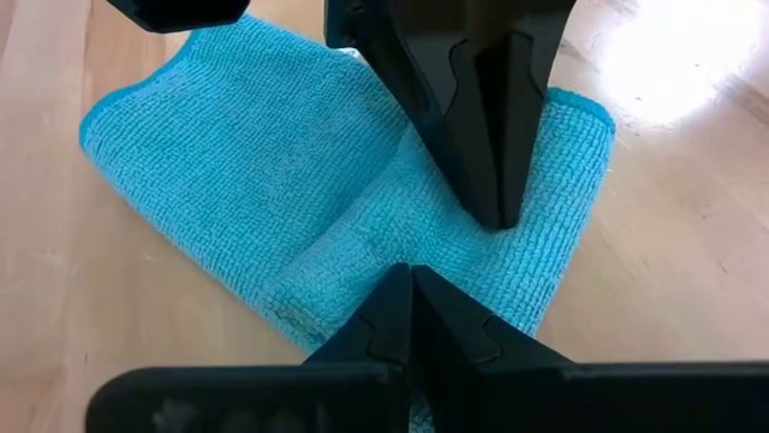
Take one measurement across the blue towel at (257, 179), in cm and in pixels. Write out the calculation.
Actual span ≈ 16.1 cm
Edge pixels: (80, 138), (572, 252)
Span in pixels = √((572 − 80)² + (252 − 138)²) = 505 px
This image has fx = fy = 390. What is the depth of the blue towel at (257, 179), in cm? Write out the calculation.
Distance from the camera = focal length × actual span / span in pixels = 390 × 16.1 / 505 = 12.4 cm
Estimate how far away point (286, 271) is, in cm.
11.0
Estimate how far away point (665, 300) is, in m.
0.10
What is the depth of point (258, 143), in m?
0.14
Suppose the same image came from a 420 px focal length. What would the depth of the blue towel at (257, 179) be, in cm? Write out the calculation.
Distance from the camera = focal length × actual span / span in pixels = 420 × 16.1 / 505 = 13.4 cm
